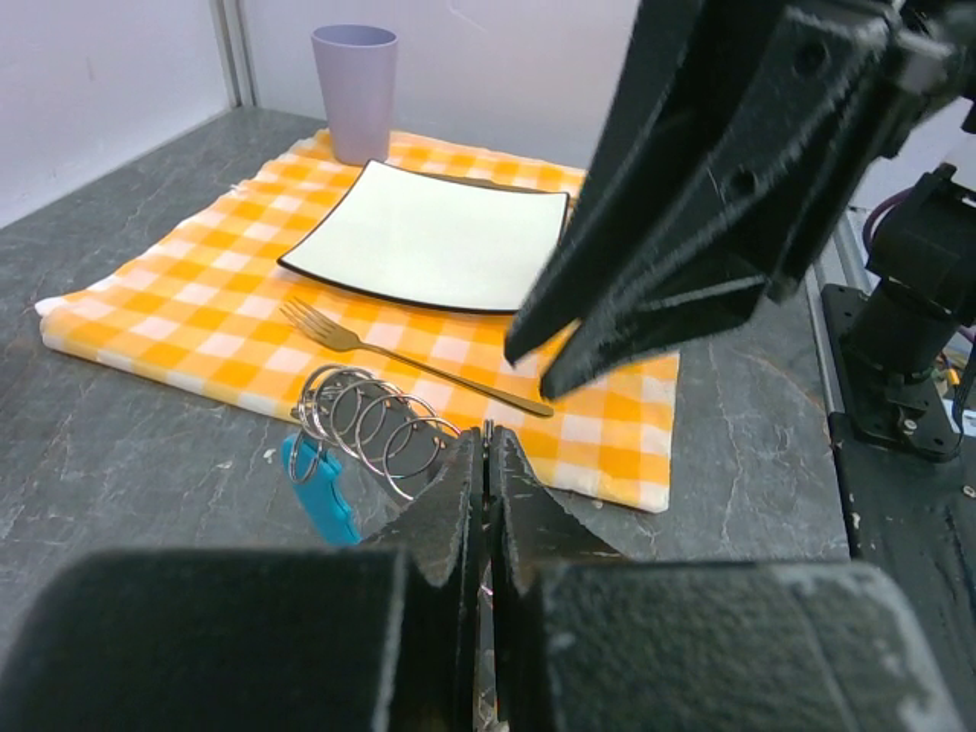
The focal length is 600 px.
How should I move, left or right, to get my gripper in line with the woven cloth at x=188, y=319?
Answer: Left.
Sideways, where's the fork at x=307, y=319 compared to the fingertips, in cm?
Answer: 14.1cm to the left.
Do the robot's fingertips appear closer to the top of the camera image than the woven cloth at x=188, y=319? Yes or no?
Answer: No.
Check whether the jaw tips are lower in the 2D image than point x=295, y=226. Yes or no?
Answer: Yes.
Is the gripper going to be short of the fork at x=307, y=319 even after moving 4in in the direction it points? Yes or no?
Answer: Yes.
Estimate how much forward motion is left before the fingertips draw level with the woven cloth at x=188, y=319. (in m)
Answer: 0.228m.
